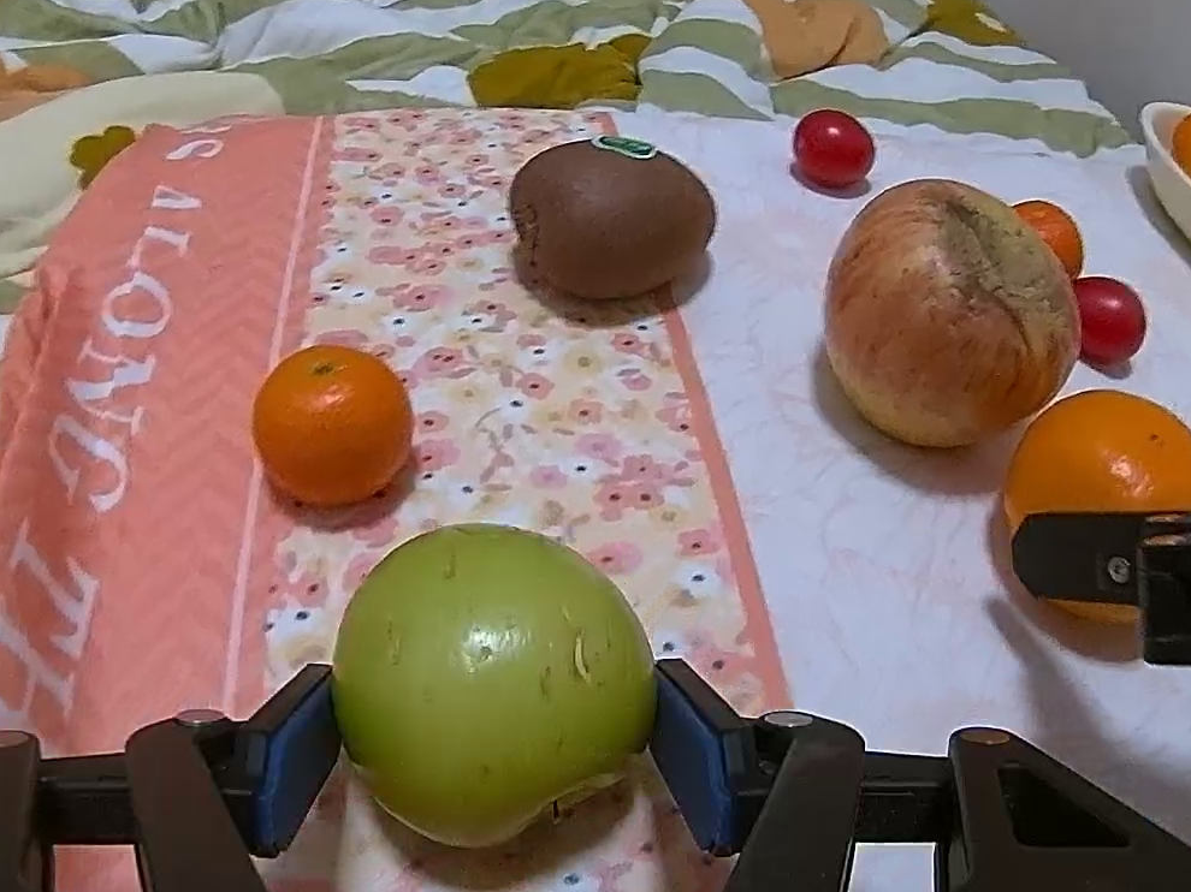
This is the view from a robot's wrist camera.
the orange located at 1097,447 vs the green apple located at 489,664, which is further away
The orange
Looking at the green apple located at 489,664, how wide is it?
5 centimeters
